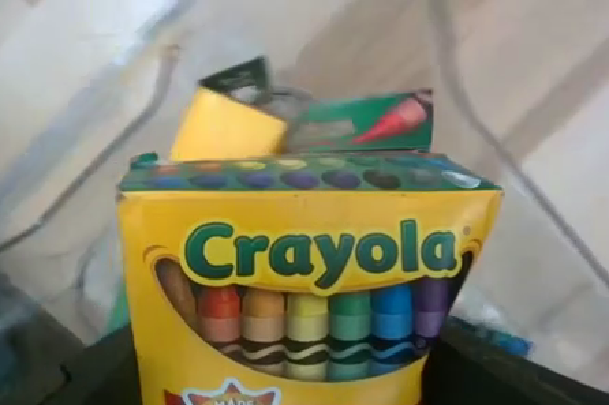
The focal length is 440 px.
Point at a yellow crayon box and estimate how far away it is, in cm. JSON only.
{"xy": [302, 254], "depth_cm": 7.4}
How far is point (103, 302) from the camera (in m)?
0.214
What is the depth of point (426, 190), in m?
0.073
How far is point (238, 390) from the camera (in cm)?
8.1
